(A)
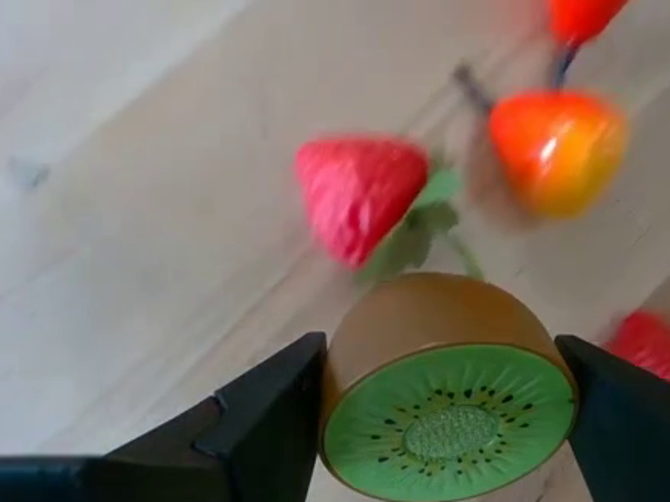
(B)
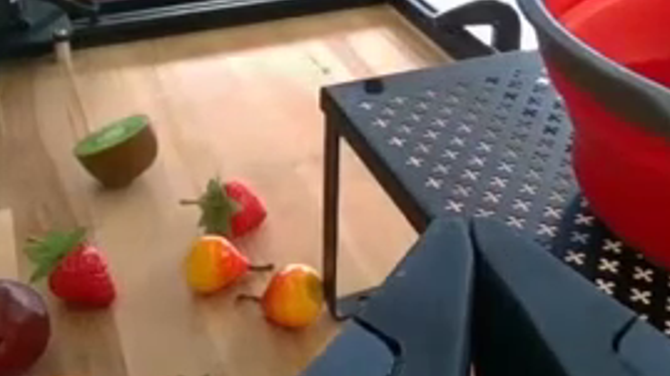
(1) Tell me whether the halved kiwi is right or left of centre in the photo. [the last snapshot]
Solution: left
